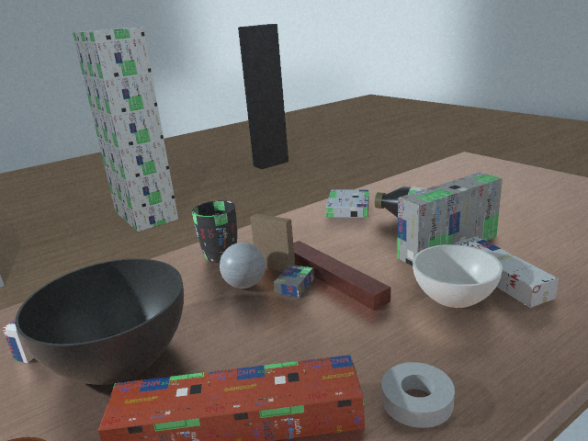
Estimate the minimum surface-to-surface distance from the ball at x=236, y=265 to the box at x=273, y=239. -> 2.1cm
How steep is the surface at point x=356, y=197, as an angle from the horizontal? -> 0 degrees
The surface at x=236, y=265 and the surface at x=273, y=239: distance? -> 8.2cm
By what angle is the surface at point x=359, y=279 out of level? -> 0 degrees
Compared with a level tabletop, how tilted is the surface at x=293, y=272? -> 0 degrees
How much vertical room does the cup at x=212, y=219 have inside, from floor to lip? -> 8.3cm
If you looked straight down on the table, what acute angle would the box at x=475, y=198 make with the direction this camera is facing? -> 62 degrees
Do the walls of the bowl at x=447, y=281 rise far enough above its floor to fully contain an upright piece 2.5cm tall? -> yes
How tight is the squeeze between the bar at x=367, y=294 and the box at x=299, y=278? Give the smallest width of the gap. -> 0.5cm
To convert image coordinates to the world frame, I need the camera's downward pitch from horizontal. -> 23 degrees
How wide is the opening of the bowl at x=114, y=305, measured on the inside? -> 17.5cm
